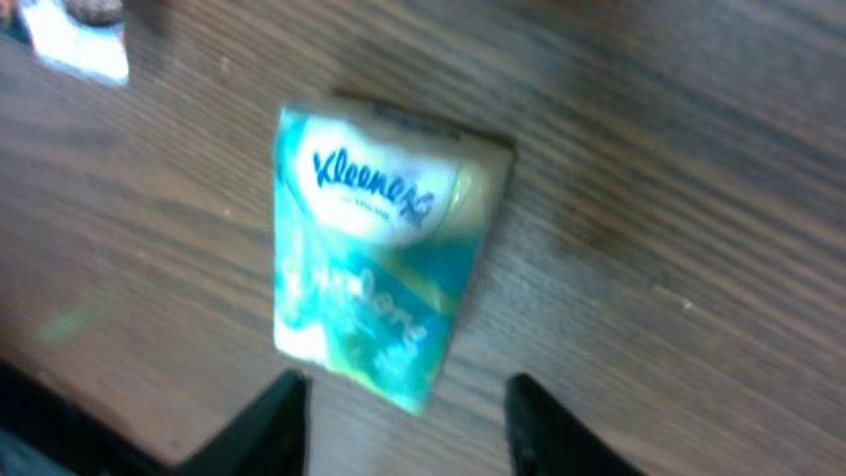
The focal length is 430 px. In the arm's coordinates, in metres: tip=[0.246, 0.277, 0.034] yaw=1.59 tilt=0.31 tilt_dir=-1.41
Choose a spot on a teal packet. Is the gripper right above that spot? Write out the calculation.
Teal packet: pixel (391, 179)
Going straight down, the gripper lands at: (436, 349)
Error right in the picture ≈ -0.011 m
Error up in the picture ≈ 0.043 m
Picture right, in the arm's axes = (cos(yaw), sin(yaw)) = (cos(1.59), sin(1.59)) = (-0.019, 1.000)
Picture up, in the arm's axes = (-sin(yaw), cos(yaw)) = (-1.000, -0.019)
Move = error right × picture right + error up × picture up = -0.011 × (-0.019, 1.000) + 0.043 × (-1.000, -0.019) = (-0.043, -0.012) m
Goal = tip + move = (0.246, 0.277) + (-0.043, -0.012) = (0.203, 0.265) m
Distance to move = √((-0.043)² + (-0.012)²) = 0.045 m
Lined up (within 0.02 m)? 0.045 ≥ 0.02, so no
